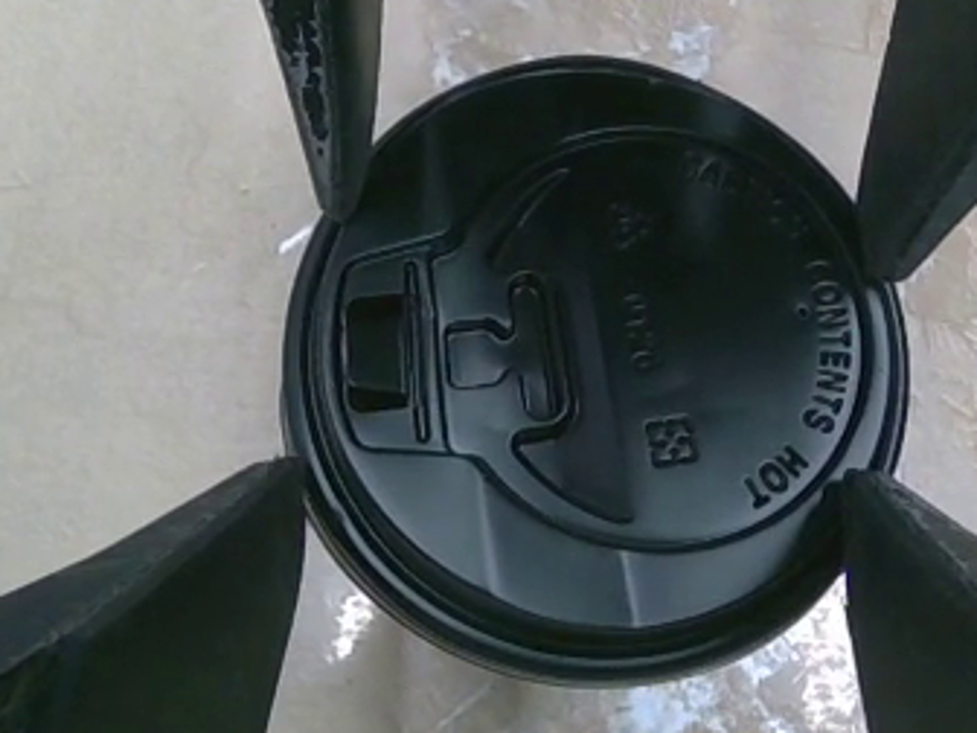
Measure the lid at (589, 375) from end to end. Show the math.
Physical size ≈ 8.6 cm
Opposite edges: (453, 649), (728, 100)
Size in pixels = sqrt((728 - 453)^2 + (649 - 100)^2) = 614 px
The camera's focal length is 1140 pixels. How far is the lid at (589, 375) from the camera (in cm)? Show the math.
Distance = focal length * physical size / size in pixels = 1140 * 8.6 / 614 = 16.0 cm
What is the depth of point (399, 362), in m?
0.147
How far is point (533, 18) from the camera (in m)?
0.299
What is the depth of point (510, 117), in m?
0.161
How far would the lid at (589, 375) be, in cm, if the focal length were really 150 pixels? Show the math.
Distance = focal length * physical size / size in pixels = 150 * 8.6 / 614 = 2.1 cm
